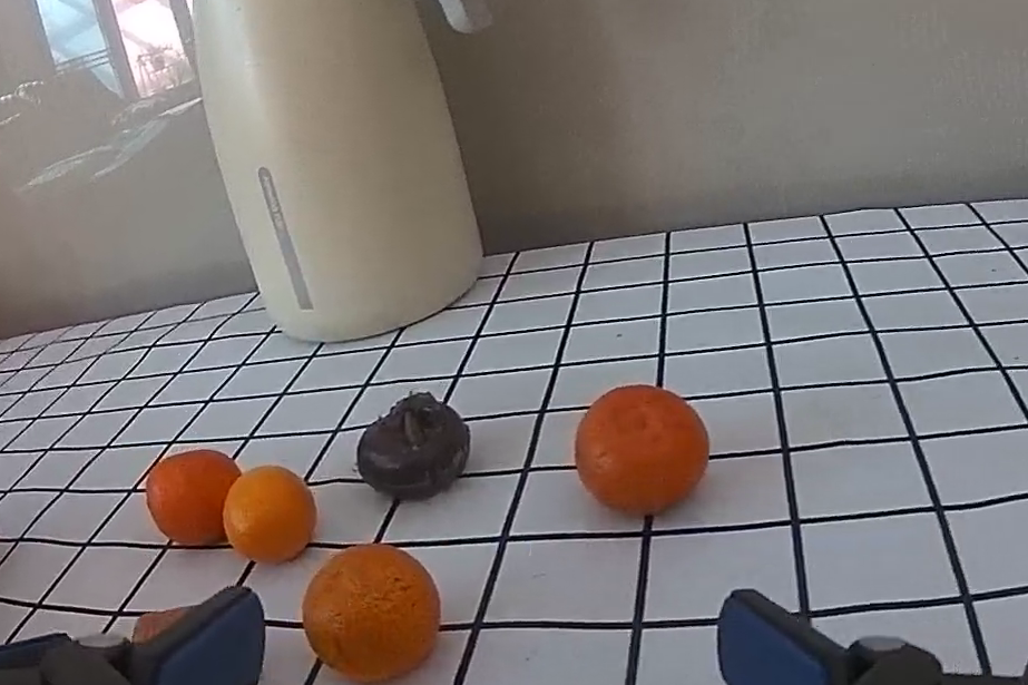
Question: Scanning the photo from top to bottom, which of the dark fruit at 417,448 or the orange at 374,599 would you reach first?
A. the orange
B. the dark fruit
Answer: B.

Question: If the picture loses rows of pixels from its top, does the cream thermos jug outlast the orange at 374,599?
A. no
B. yes
Answer: A.

Question: If a lamp at the camera lit two equally pale objects, which would get more light, the cream thermos jug or the orange at 374,599?
A. the orange
B. the cream thermos jug
Answer: A.

Question: Suppose a robot drags the cream thermos jug a little to the right. Relative to the image, is that toward the centre or away from the centre?
A. away from the centre
B. toward the centre
Answer: B.

Question: When painting this scene from back to front, would the cream thermos jug be painted before the orange at 374,599?
A. yes
B. no
Answer: A.

Question: If you ran np.fliplr on the photo, which side would the cream thermos jug appear on, left or right?
A. right
B. left
Answer: A.

